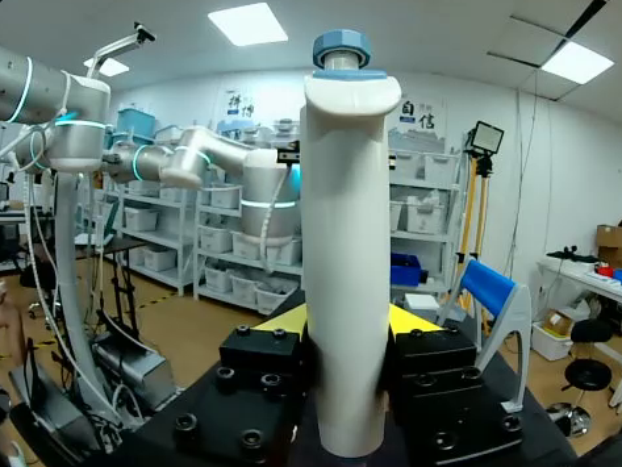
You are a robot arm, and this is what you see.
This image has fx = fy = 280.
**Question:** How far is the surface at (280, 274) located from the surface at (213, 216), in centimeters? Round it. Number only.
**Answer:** 107

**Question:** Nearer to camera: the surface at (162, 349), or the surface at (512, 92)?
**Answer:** surface at (162, 349)

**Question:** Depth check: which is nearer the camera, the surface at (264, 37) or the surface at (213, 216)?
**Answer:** surface at (264, 37)

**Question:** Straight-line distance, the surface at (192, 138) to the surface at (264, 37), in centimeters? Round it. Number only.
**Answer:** 207

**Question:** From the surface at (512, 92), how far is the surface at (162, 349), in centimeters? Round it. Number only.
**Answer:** 406

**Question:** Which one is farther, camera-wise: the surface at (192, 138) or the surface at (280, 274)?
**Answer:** surface at (280, 274)

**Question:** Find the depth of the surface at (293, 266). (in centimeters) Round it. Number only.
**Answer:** 240

